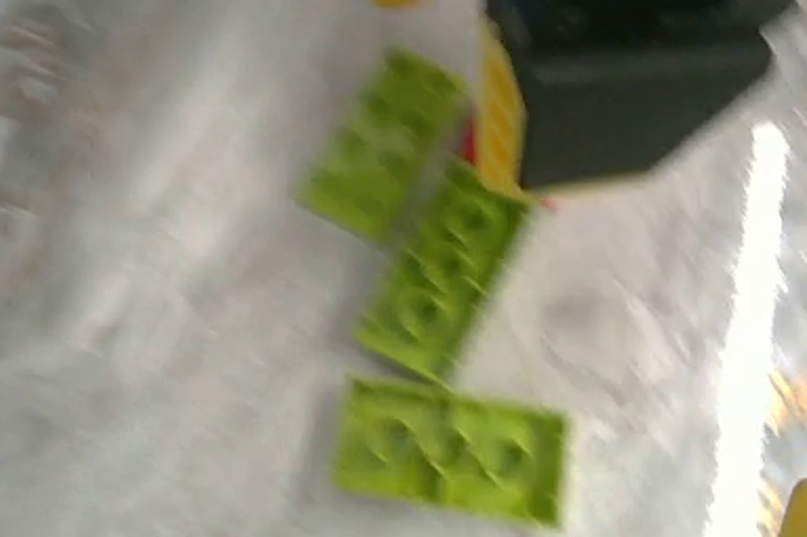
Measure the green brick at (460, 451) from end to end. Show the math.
Actual size ≈ 6.2 cm
Opposite edges: (341, 431), (561, 469)
Size in pixels = √((561 − 341)² + (469 − 431)²) = 223 px
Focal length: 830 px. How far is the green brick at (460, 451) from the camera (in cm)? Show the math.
Distance from the camera = focal length × actual size ÷ size in pixels = 830 × 6.2 ÷ 223 = 23.1 cm
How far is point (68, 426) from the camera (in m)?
0.261
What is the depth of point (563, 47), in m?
0.148
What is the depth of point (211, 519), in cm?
24.9
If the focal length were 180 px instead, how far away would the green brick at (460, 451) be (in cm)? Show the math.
Distance from the camera = focal length × actual size ÷ size in pixels = 180 × 6.2 ÷ 223 = 5.0 cm
